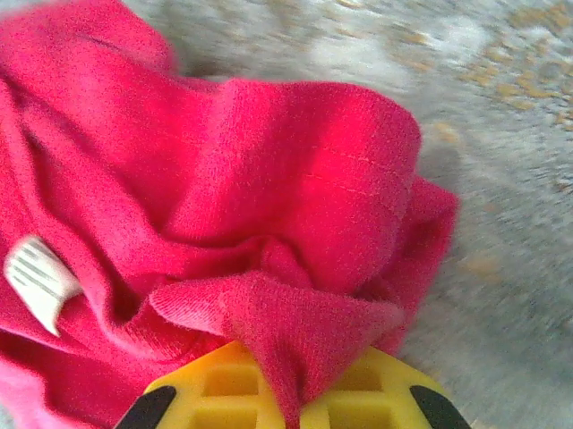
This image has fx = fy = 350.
Between the point at (344, 31) and the point at (151, 275), the lens is nearest to the point at (151, 275).
Looking through the camera, the point at (157, 188) is about 3.7 in away.
The camera's distance to the point at (278, 67) comes out to 5.2 in.
The point at (443, 136) sits 3.9 in from the camera.
The real-world distance between the point at (344, 31) and the point at (157, 188) is approximately 3.1 in.
The point at (445, 82) lies at roughly 3.9 in from the camera.
The point at (464, 157) appears at a camera distance of 3.8 in.
